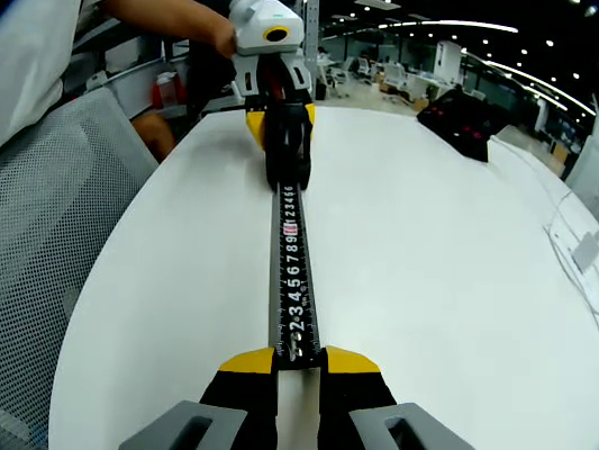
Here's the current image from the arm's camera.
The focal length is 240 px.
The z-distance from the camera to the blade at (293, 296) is 13.9 cm.
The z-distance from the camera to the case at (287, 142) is 21.4 cm.
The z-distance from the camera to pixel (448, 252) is 18.4 cm.
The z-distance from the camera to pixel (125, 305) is 13.5 cm.
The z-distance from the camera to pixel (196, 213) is 21.6 cm.
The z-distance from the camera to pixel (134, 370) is 10.1 cm.
